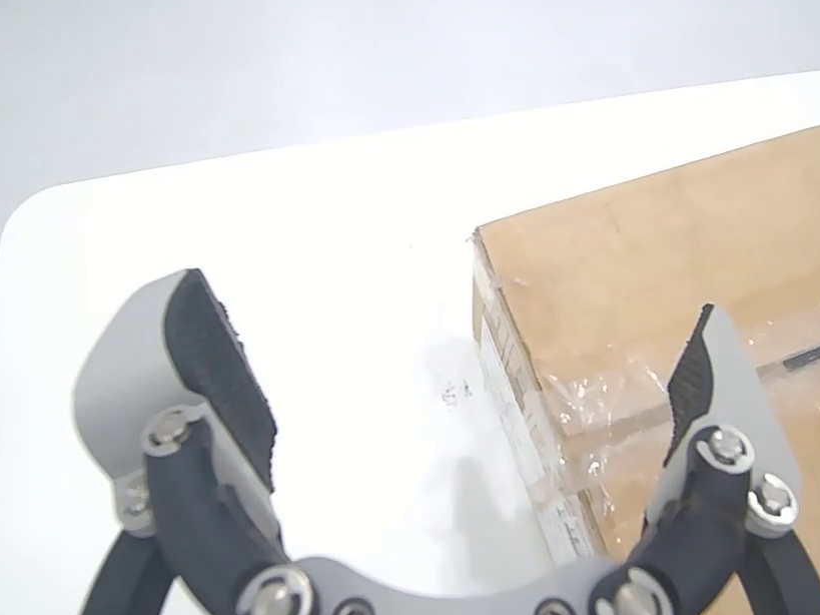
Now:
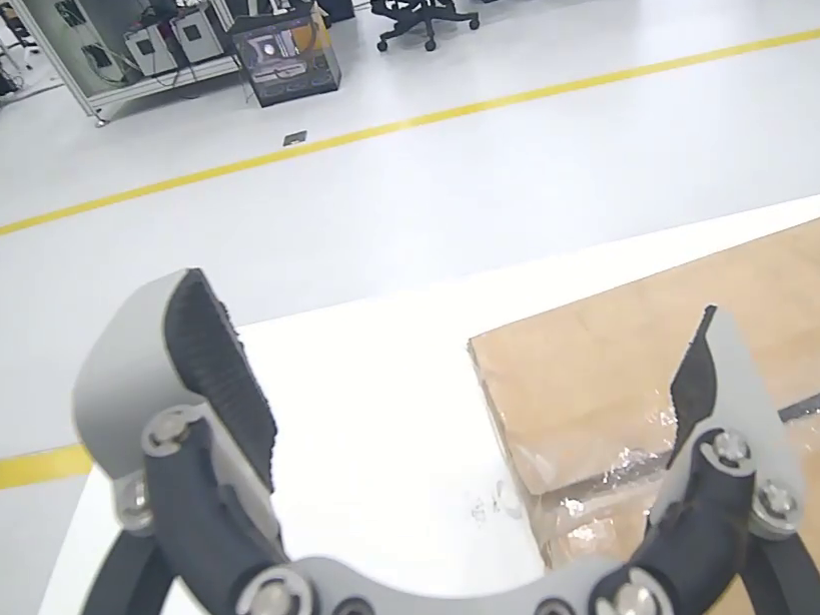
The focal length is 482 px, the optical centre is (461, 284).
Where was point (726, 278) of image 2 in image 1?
[769, 179]
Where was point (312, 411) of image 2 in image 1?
[255, 284]
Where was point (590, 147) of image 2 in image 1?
out of view
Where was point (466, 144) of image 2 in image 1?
out of view
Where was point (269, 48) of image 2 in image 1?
out of view
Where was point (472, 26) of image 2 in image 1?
out of view
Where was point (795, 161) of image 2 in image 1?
[750, 20]
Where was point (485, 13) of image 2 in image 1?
out of view
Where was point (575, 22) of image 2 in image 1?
out of view
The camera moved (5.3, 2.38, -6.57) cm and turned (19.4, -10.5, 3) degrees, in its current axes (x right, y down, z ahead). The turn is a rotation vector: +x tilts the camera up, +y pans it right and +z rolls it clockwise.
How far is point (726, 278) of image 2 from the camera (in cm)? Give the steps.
Same point in image 1: (769, 179)
Lens distortion: small
Corrected for the turn = (769, 179) rotated by (-19.4, 10.5, -3) degrees = (899, 321)
Parallax in x = 899 - 726 = 173 px
Pixels from centre = 899 - 461 = 438 px
Depth = (focal length * move right - pixels from centre * move ahead) / parallax = (482 * 5.3 - 438 * (-6.57)) / 173 = (2554.6 - (-2877.66)) / 173 = 5432.26 / 173 = 31.4 cm
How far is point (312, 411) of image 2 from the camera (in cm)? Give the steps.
Same point in image 1: (255, 284)
Lens distortion: small
Corrected for the turn = (255, 284) rotated by (-19.4, 10.5, -3) degrees = (349, 458)
Parallax in y = 458 - 411 = 47 px
Pixels from centre = 458 - 284 = 174 px
Depth = (focal length * move down - pixels from centre * move ahead) / parallax = (482 * 2.38 - 174 * (-6.57)) / 47 = (1147.16 - (-1143.18)) / 47 = 2290.34 / 47 = 48.7 cm
